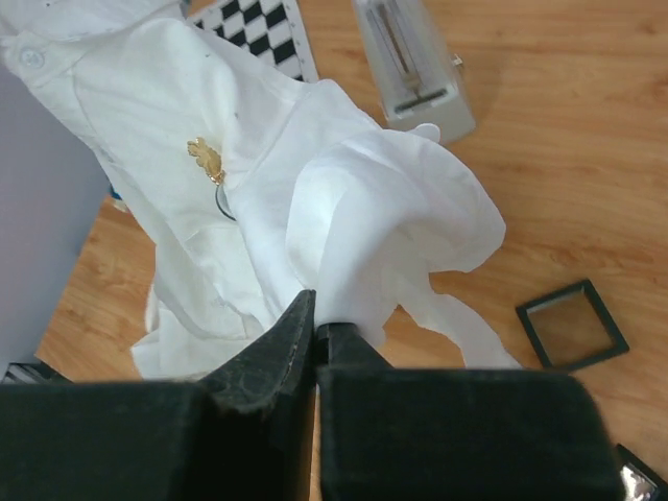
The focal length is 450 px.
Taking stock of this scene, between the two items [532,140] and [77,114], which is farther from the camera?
[532,140]

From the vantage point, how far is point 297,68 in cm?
63.9

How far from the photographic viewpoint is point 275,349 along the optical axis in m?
0.10

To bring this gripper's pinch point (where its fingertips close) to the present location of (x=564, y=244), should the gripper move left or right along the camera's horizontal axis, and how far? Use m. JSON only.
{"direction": "right", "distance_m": 0.228}

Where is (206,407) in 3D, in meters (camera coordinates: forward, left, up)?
(0.038, 0.011, -0.013)

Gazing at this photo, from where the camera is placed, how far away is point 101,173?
2.587 feet

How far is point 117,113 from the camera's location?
10.25 inches

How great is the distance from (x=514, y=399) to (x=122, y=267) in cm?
73.3

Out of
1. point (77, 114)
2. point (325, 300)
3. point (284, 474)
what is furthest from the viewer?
point (77, 114)

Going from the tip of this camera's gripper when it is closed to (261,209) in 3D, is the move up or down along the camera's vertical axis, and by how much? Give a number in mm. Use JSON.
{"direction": "up", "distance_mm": 37}

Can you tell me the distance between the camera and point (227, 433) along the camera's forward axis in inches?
1.74

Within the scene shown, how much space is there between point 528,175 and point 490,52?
16.5 cm

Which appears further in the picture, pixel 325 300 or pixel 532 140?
pixel 532 140

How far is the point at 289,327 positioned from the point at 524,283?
0.38 metres

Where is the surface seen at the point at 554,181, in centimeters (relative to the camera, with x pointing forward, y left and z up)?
(45.0, -22.4, 7.1)

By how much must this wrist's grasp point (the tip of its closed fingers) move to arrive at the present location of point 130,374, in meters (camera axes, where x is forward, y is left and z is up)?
(0.471, 0.276, -0.154)

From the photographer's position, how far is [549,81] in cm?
48.0

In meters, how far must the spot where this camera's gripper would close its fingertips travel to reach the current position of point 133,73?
0.19

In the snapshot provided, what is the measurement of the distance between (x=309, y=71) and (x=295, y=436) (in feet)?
2.04

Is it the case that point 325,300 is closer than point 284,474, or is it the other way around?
point 284,474

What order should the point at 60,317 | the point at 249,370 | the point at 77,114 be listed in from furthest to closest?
the point at 60,317 → the point at 77,114 → the point at 249,370

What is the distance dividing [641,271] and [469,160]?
200 mm

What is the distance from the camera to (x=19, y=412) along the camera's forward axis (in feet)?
0.11

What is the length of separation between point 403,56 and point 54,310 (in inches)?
28.08

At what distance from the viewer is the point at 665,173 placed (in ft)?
1.34

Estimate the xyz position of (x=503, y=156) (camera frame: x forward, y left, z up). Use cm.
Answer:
(48.0, -18.3, 10.2)

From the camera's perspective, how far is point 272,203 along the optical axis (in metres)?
0.22
